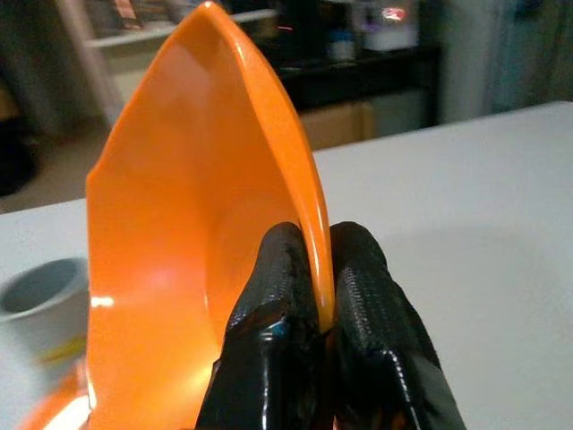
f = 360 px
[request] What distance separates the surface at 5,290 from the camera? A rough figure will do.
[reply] 31 cm.
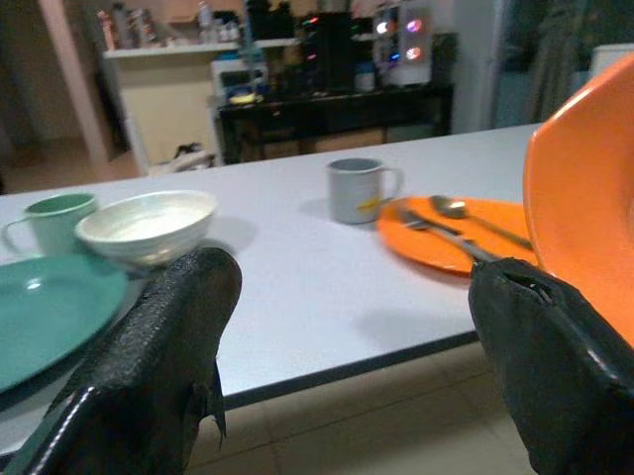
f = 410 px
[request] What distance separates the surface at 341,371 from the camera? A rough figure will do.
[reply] 32 cm.
